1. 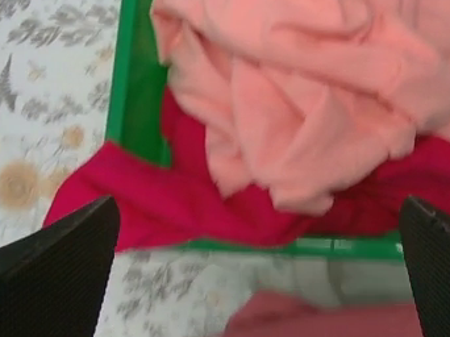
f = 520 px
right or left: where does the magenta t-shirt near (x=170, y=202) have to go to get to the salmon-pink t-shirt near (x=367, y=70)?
right
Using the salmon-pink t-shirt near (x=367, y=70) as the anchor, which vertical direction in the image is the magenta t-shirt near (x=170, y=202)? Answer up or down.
down
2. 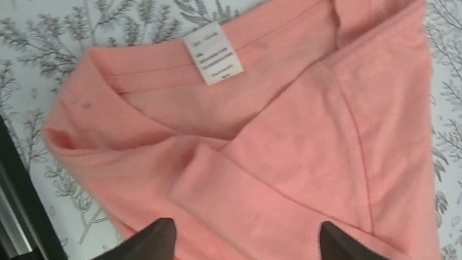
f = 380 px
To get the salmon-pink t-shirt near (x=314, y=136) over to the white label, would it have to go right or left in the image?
left
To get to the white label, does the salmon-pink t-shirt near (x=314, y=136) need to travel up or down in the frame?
up
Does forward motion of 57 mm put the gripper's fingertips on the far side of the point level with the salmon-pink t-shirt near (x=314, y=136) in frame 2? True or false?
false
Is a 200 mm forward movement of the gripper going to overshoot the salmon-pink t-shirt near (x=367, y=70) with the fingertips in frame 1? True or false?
true
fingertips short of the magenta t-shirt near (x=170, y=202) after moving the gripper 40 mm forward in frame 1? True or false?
true
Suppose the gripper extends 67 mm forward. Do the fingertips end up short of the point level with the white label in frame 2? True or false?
true
